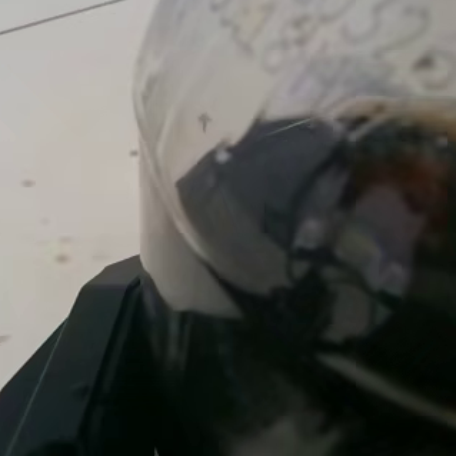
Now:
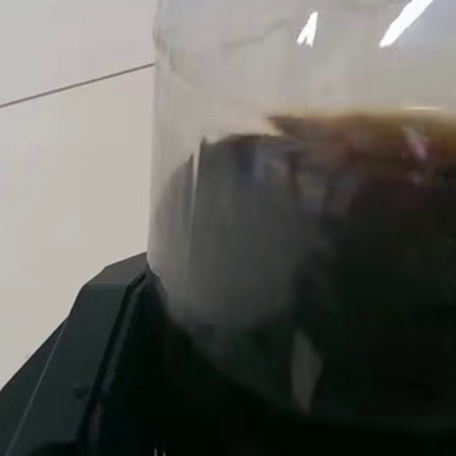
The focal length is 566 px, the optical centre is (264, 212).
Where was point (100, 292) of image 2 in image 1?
on the gripper
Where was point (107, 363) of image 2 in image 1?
on the gripper
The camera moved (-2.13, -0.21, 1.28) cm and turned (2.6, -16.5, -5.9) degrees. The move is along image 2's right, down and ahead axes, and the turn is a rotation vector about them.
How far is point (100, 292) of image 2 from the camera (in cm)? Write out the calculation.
In image 1: it moves with the camera, so can't triangulate
Depth ≈ 7.5 cm
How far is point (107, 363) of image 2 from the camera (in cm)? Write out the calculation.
In image 1: it moves with the camera, so can't triangulate
Depth ≈ 6.7 cm
